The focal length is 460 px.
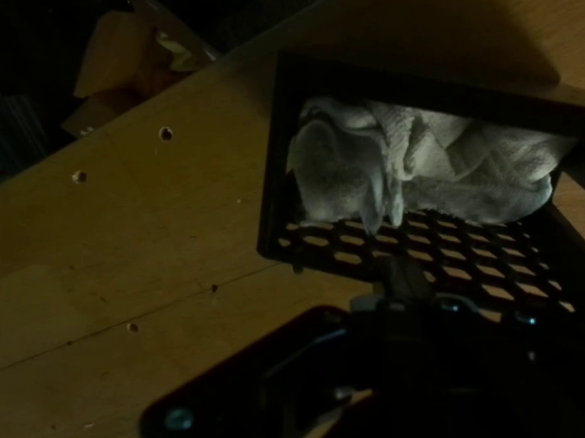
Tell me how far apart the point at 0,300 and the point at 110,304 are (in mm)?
110

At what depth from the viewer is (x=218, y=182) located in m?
0.33

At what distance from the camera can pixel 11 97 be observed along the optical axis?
1.34 meters

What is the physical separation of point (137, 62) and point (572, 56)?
114.5cm

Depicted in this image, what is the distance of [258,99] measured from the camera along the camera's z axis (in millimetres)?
299

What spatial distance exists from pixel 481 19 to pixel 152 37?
1079 millimetres

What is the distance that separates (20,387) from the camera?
455 mm

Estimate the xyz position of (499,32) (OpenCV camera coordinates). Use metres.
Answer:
(0.116, -0.104, 0.252)

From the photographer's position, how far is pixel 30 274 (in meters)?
0.40

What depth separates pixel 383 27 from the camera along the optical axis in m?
0.27

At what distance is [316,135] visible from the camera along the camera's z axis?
7.03 inches

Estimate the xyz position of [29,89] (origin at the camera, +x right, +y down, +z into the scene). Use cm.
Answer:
(-75.0, -37.0, 135.0)

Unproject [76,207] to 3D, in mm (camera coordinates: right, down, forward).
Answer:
(-167, -9, 364)

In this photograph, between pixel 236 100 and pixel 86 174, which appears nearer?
pixel 236 100

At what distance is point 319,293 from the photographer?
33.9cm

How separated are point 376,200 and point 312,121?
1.78 inches

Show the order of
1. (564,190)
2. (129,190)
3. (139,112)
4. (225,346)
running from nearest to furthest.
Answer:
1. (564,190)
2. (139,112)
3. (129,190)
4. (225,346)

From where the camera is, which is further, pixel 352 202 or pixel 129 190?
pixel 129 190

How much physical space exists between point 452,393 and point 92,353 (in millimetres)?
396

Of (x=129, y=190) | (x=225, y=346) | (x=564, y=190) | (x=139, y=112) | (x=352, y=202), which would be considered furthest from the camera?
(x=225, y=346)

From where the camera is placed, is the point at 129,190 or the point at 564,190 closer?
the point at 564,190

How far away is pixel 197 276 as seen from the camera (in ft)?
1.18

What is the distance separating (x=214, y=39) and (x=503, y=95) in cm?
118.3
